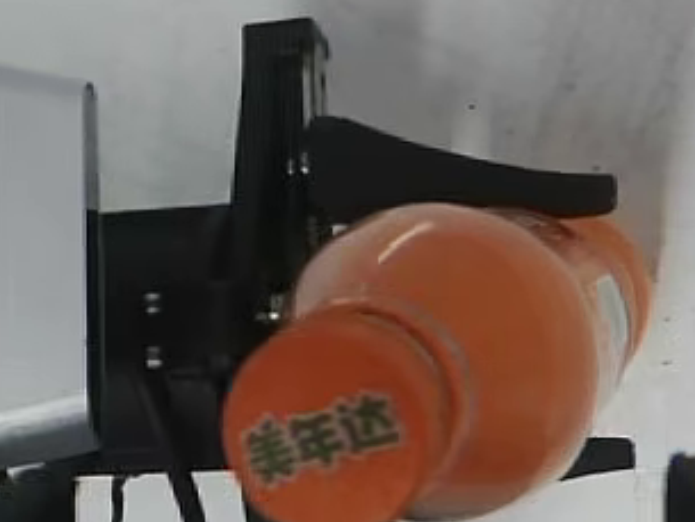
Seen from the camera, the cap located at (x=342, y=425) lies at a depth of 0.15 m.
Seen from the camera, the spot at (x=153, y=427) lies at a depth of 0.26 m.
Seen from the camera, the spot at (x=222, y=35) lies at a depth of 0.41 m.
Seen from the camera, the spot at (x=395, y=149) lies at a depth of 0.27 m.
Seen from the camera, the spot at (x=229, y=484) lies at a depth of 0.42 m.
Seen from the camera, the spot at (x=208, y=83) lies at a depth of 0.42 m.
